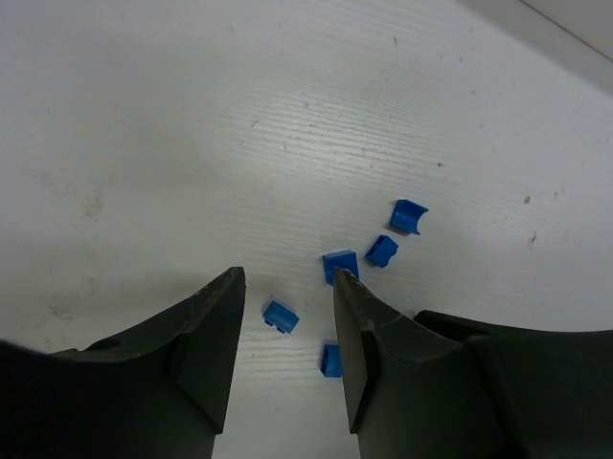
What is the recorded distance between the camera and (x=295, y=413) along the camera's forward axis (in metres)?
0.206

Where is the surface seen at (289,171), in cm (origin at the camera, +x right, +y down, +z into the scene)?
(-1.0, -3.3, 19.4)

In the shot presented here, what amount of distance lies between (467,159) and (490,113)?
32 millimetres

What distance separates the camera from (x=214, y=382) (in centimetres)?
9.9

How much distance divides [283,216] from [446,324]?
10.5 cm

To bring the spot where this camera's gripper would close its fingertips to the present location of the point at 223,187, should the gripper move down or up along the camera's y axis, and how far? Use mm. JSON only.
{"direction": "up", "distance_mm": 39}

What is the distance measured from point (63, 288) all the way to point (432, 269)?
19.3 centimetres

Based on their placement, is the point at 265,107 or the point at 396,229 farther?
the point at 396,229

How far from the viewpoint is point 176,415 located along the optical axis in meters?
0.072

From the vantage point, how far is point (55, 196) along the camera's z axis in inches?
6.44

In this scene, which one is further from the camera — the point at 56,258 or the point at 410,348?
the point at 56,258

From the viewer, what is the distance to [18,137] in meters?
0.158

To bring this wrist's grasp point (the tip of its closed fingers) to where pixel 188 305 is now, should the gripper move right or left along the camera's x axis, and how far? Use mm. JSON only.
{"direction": "left", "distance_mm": 27}

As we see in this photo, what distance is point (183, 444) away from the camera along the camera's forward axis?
0.261 ft

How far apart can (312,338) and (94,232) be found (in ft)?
0.397

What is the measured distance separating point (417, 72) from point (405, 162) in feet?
0.167

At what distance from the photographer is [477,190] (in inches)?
9.03

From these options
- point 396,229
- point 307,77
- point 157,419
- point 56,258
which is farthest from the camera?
point 396,229

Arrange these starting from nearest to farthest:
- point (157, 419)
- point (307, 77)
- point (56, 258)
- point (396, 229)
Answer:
point (157, 419) < point (56, 258) < point (307, 77) < point (396, 229)

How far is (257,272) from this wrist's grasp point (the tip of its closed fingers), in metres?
0.048

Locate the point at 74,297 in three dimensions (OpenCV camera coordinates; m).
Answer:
(-0.107, 0.029, 0.169)

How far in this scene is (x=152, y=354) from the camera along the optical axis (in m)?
0.065

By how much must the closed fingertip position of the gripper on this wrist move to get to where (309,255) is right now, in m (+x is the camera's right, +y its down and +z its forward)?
(0.006, -0.005, 0.051)

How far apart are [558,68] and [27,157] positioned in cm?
30.3

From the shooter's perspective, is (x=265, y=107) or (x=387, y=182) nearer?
(x=265, y=107)

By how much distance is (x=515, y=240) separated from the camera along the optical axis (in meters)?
0.242

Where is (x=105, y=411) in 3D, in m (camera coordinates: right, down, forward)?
(-0.029, 0.025, 0.053)
